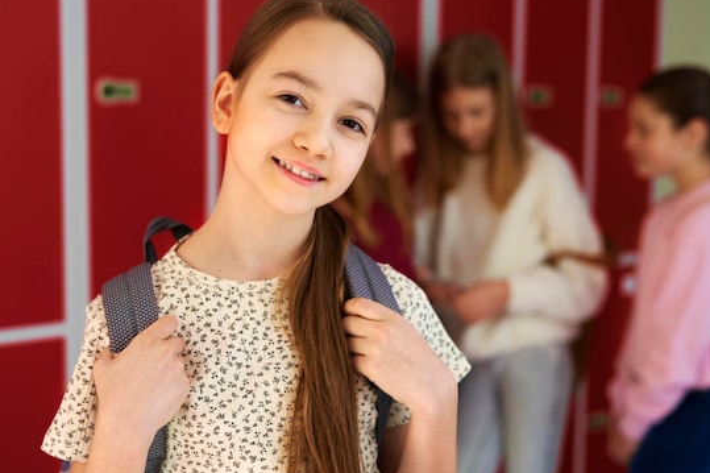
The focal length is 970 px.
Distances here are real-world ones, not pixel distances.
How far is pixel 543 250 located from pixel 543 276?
0.09 metres

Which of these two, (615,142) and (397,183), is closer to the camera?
(397,183)

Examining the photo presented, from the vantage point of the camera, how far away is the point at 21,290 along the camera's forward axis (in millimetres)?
2012

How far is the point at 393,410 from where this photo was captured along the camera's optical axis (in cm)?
127

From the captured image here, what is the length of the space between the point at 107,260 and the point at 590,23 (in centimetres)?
189

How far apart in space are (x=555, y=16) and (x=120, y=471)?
2.44m

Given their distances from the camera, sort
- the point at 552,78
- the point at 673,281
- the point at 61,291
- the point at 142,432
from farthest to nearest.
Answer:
the point at 552,78
the point at 673,281
the point at 61,291
the point at 142,432

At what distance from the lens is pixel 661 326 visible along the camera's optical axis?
254 cm

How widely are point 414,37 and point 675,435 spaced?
4.25 feet

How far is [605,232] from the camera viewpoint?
3.42 metres

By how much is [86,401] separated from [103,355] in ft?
0.23

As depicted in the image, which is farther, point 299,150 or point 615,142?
point 615,142

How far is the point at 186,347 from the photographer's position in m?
1.17

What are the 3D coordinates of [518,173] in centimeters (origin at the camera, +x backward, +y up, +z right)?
(-266, 17, 45)

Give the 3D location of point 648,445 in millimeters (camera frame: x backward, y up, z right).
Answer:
(-2567, -558, 782)

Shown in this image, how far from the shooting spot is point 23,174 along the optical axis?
198 centimetres

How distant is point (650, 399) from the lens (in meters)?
2.57

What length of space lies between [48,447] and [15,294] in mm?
936

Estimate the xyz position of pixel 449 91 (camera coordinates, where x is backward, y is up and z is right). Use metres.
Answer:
(-2.68, 0.40, 0.26)

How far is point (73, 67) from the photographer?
6.67 feet

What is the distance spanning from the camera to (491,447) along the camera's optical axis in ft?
8.79

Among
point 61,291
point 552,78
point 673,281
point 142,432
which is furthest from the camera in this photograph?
point 552,78

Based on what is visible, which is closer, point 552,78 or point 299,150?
point 299,150
